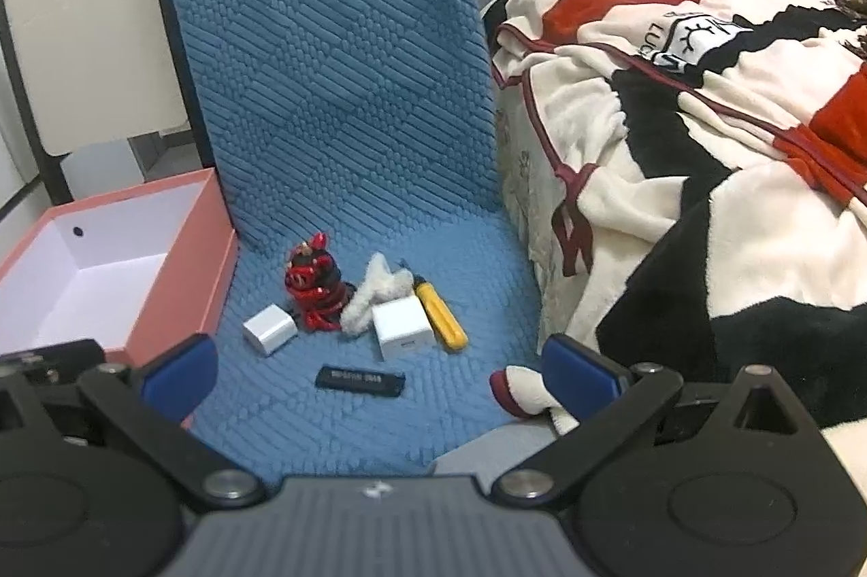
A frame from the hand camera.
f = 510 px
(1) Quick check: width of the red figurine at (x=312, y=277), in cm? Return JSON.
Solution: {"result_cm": 5.4}
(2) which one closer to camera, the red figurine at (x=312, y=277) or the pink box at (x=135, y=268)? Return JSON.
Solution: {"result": "red figurine"}
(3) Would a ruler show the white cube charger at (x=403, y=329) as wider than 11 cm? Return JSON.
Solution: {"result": false}
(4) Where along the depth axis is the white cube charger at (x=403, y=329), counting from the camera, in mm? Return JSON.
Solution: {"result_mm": 464}
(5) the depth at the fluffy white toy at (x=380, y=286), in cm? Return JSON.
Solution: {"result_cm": 51.0}
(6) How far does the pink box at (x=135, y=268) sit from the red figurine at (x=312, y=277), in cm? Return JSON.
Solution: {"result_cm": 35.6}
